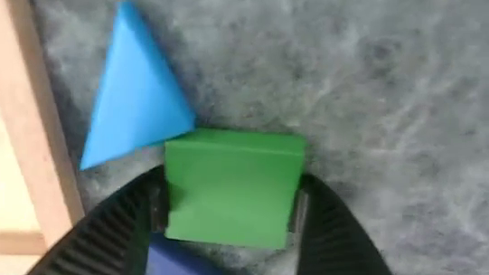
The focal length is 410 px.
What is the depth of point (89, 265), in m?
0.088
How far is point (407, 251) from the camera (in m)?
0.133
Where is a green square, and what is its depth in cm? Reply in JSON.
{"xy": [230, 188], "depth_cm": 11.9}
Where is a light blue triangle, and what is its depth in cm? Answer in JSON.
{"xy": [136, 94], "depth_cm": 10.7}
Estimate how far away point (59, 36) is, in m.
0.108
